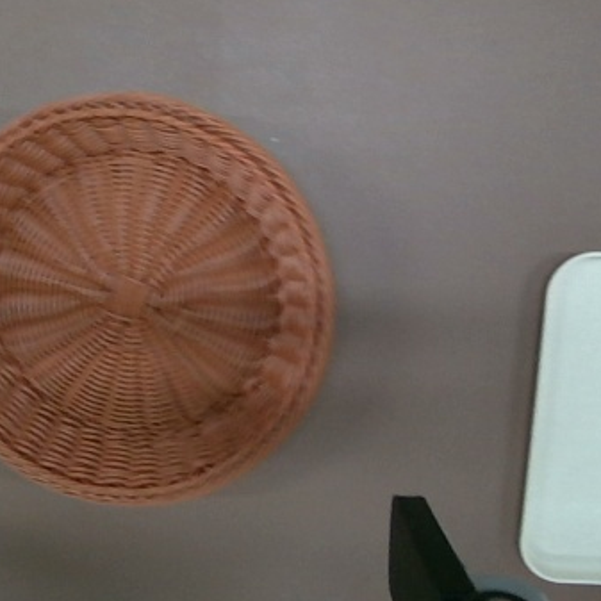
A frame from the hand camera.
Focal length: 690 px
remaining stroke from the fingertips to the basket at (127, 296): 363 millimetres
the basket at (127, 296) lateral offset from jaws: Left 74 millimetres
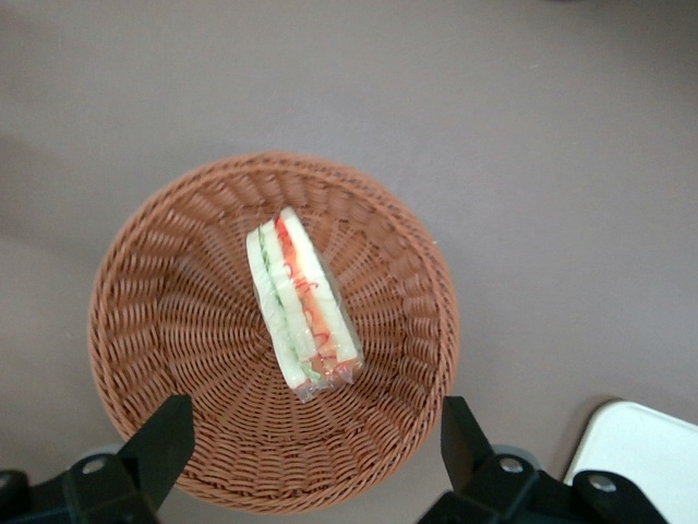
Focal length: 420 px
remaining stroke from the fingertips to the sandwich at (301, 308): 122 millimetres
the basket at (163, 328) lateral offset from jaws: Left 154 millimetres
